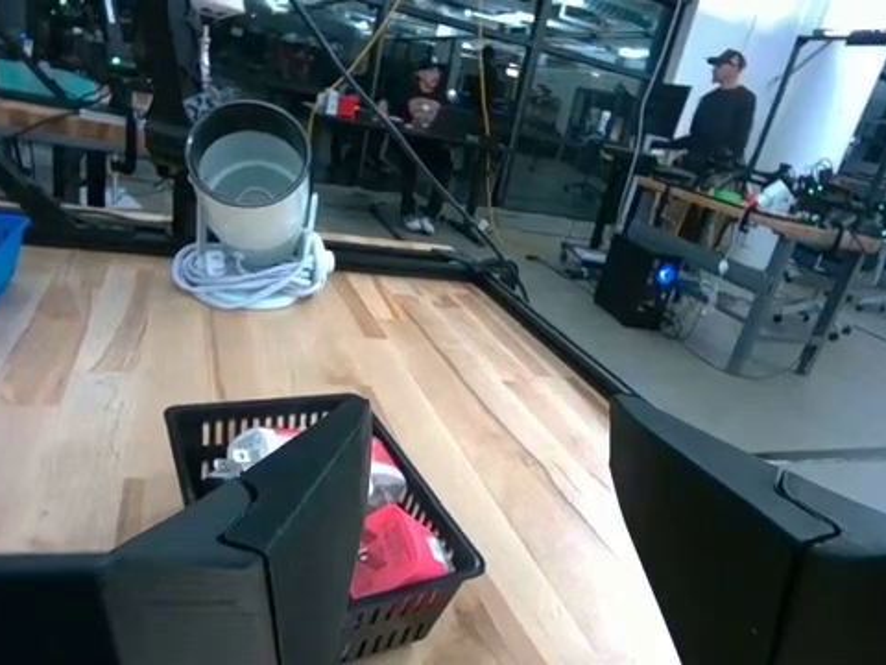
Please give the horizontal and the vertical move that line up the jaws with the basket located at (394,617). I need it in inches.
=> left 1, down 6
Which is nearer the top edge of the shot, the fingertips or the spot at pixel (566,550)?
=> the fingertips
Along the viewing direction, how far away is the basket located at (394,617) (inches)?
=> 10
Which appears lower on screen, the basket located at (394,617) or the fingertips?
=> the basket located at (394,617)
